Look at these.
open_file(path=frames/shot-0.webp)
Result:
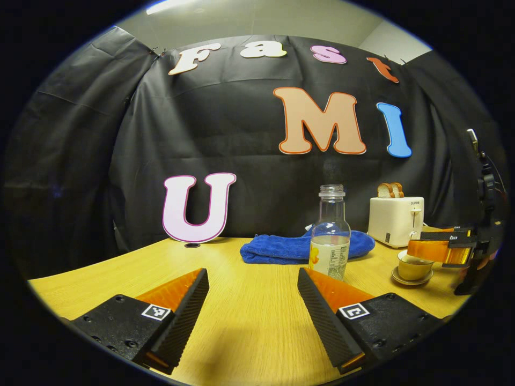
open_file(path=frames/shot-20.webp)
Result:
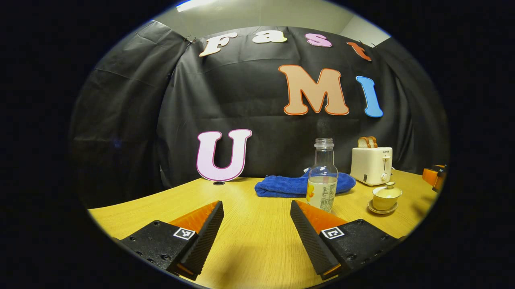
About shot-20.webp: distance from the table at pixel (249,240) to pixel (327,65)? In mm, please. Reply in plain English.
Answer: Pixel (327,65) lies at a distance from the table at pixel (249,240) of about 914 mm.
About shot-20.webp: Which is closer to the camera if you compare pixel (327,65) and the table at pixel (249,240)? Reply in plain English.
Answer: When pixel (327,65) and the table at pixel (249,240) are compared by distance to the camera, the closer is the table at pixel (249,240).
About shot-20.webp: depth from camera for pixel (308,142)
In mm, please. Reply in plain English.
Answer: The distance from the camera to pixel (308,142) is 585 mm.
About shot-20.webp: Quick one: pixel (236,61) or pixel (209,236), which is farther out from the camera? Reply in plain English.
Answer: Between pixel (209,236) and pixel (236,61), the one lying at greater depth is pixel (236,61).
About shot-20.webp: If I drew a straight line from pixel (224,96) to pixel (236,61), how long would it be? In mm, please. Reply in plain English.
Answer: The distance from pixel (224,96) to pixel (236,61) is 293 mm.
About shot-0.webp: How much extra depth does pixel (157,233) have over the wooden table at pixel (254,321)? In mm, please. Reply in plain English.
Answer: Pixel (157,233) is farther from the camera than the wooden table at pixel (254,321) by 488 mm.
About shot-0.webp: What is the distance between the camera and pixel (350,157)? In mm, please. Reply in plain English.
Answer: Measured from the camera, pixel (350,157) is 567 mm away.
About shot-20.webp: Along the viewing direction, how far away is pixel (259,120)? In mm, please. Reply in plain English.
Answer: The camera's distance to pixel (259,120) comes out to 635 mm.
